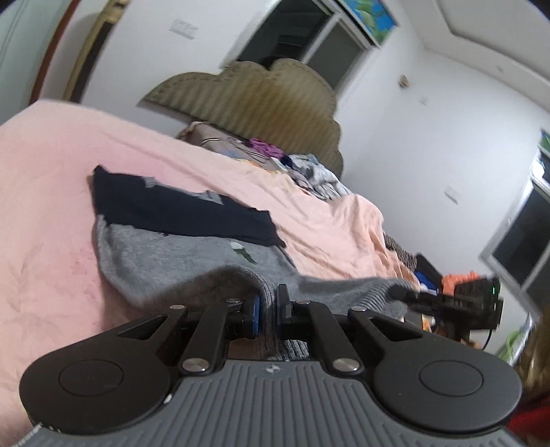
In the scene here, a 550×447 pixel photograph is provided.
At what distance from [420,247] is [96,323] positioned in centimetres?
262.5

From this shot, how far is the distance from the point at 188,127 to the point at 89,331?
5.564ft

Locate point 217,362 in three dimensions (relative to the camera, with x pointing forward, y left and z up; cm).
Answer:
(6.2, 1.5, -3.7)

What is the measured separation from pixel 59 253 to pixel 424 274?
1576 mm

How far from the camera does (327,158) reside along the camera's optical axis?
2.575 meters

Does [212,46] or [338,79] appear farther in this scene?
[338,79]

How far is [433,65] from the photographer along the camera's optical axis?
2.242m

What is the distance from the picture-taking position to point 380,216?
1.260 meters

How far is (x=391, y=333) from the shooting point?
0.249 ft

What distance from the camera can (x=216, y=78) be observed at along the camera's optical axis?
151.2cm

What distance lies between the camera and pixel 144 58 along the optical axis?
46.94 inches

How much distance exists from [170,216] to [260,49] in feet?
5.978

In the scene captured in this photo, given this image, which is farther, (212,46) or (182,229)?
(212,46)

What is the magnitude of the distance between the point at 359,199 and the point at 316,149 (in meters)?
1.377

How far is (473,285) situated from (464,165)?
2468 mm

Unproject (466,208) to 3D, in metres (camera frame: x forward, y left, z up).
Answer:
(1.957, -1.907, 0.209)

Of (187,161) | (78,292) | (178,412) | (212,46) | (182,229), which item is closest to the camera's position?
(178,412)

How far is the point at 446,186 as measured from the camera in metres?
2.132

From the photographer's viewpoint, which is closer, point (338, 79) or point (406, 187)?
point (338, 79)

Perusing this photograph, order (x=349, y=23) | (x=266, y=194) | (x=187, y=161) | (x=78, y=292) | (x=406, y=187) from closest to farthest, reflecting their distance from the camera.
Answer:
(x=78, y=292)
(x=187, y=161)
(x=266, y=194)
(x=349, y=23)
(x=406, y=187)

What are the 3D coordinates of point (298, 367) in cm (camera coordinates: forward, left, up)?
(6.1, -0.7, -3.7)

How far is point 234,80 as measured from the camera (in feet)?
5.197

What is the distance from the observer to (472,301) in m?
0.277
